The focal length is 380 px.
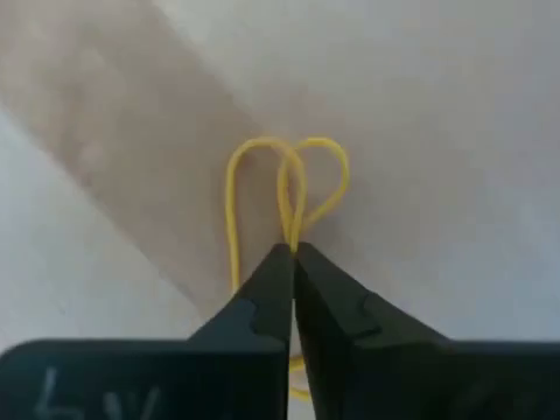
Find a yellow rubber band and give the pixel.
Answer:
(281, 193)

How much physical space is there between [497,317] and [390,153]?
0.056 metres

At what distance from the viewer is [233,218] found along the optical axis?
93 millimetres

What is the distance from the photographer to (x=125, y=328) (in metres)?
0.099

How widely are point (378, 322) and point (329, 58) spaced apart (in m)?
0.057

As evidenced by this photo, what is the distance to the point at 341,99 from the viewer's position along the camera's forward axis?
0.088m

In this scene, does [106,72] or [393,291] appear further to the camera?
[393,291]

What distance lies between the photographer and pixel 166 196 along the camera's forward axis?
9.1 cm

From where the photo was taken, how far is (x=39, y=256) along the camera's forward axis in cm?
9.2

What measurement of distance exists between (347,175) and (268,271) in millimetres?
29

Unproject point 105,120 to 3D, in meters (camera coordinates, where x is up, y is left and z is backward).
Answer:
(0.021, 0.040, -0.085)

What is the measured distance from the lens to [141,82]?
0.083m

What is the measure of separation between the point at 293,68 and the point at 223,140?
2.3cm

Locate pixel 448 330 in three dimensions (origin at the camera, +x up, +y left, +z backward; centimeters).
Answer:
(-3.3, -4.6, -10.8)

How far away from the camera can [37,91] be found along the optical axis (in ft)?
0.267

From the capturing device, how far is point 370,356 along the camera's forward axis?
0.057m
